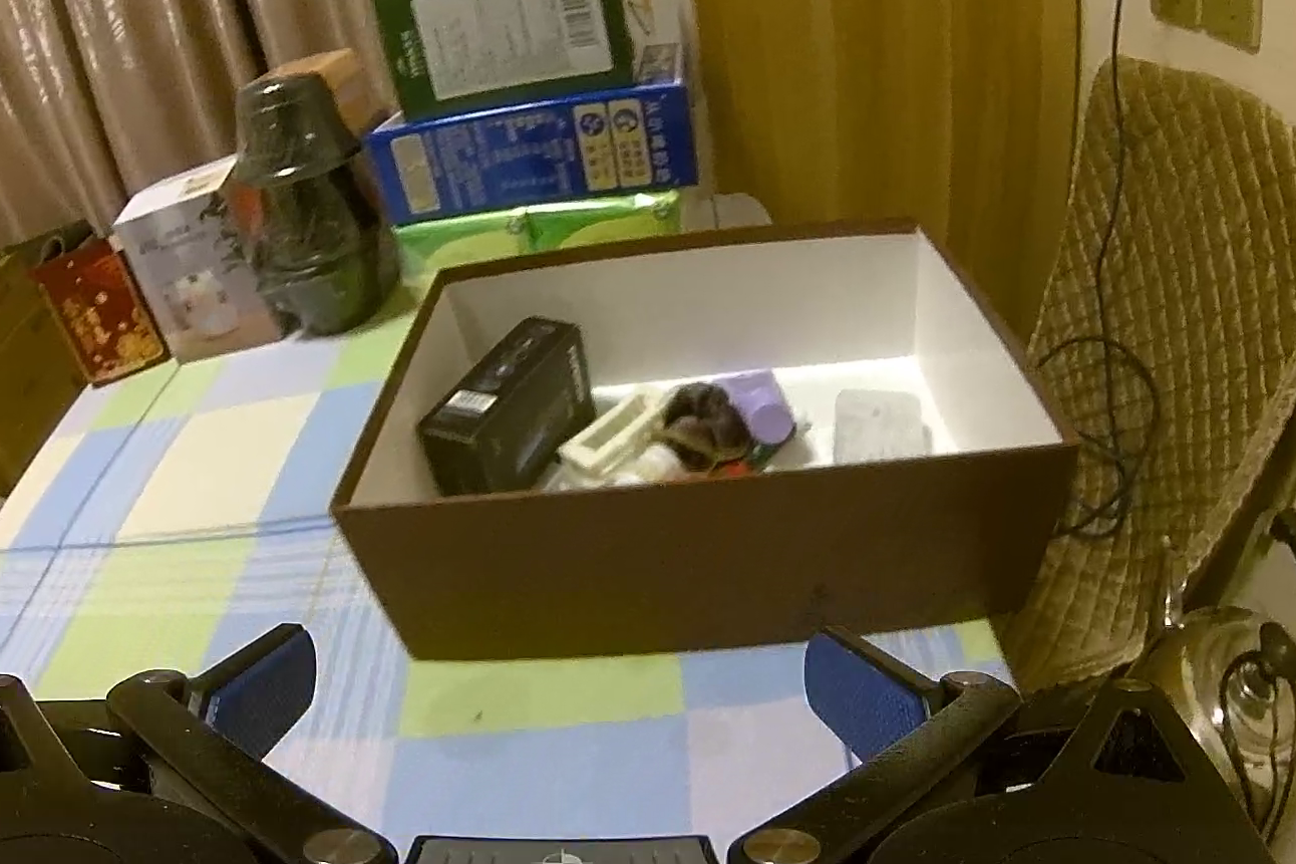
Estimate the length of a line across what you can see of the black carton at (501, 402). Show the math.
True span ≈ 8.0 cm
Opposite edges: (469, 370), (557, 458)
Span in pixels = √((557 - 469)² + (458 - 370)²) = 124 px
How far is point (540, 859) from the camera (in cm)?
5.7
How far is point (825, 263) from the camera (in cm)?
47.2
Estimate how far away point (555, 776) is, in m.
0.328
